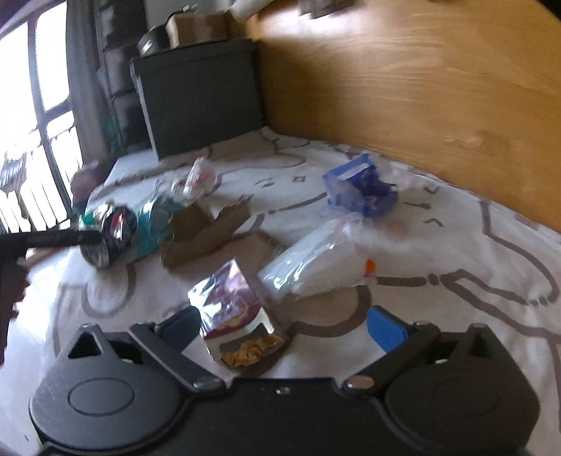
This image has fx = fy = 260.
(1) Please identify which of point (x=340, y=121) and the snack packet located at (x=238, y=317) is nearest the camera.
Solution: That would be the snack packet located at (x=238, y=317).
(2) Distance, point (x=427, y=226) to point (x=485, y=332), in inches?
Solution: Approximately 9.5 inches.
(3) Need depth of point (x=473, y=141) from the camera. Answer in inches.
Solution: 11.1 inches, roughly.
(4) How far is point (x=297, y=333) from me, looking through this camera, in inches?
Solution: Roughly 7.8 inches.
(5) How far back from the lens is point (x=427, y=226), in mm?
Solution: 287 millimetres or so.
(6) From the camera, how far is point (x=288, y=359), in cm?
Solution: Roughly 17.8 centimetres from the viewpoint.
